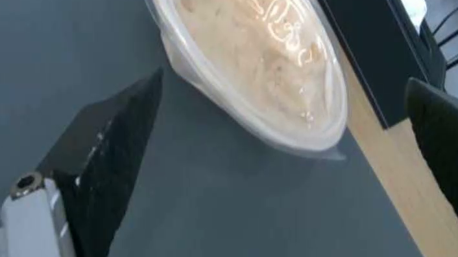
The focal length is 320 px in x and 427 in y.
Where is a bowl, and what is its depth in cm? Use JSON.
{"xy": [246, 24], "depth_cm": 30.2}
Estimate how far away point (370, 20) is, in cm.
46.1
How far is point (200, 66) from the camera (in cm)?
20.3
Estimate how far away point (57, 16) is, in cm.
22.6
